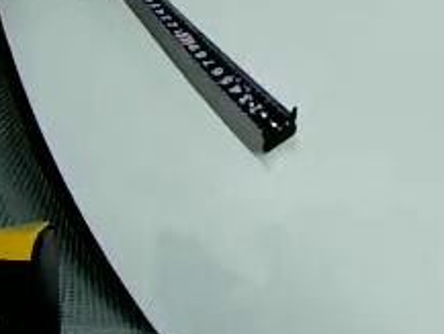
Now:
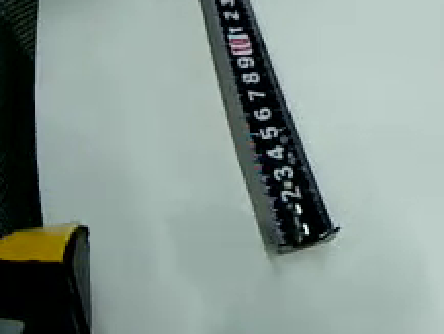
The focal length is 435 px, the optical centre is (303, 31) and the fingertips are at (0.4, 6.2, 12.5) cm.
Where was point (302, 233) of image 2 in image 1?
[274, 130]
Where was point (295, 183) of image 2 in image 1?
[256, 101]
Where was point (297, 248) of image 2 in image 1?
[275, 146]
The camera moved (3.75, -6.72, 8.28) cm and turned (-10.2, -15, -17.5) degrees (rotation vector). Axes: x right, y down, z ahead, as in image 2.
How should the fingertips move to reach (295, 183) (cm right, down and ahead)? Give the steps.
Match in image 1: (256, 101)
Lens distortion: small
Without the rotation = (256, 101) rotated by (10.2, 15, 17.5) degrees = (362, 24)
Disparity in y = 24 − 183 = -159 px
Pixels from centre = 24 − 31 = -7 px
Depth = (focal length × move down − pixels from centre × move ahead) ÷ disparity = (435 × (-6.72) − (-7) × 8.28) ÷ (-159) = (-2923.2 − (-57.96)) ÷ (-159) = -2865.24 ÷ (-159) = 18.0 cm
Right of the camera ≈ -0.3 cm
Down from the camera ≈ 6.6 cm
From the fingertips = (right, down, depth) − fingertips = (-0.3, 6.6, 18.0) − (0.4, 6.2, 12.5) = (-0.7, 0.4, 5.5) cm
Between the fingers? no
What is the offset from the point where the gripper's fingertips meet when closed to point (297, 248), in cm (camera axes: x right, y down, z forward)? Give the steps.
Match in image 1: (275, 146)
Lens distortion: too large to triangulate
Estimated depth ≈ 17.2 cm
Right of the camera ≈ -0.2 cm
Down from the camera ≈ 9.4 cm
From the fingertips = (right, down, depth) − fingertips = (-0.2, 9.4, 17.2) − (0.4, 6.2, 12.5) = (-0.6, 3.2, 4.7) cm
Between the fingers? no
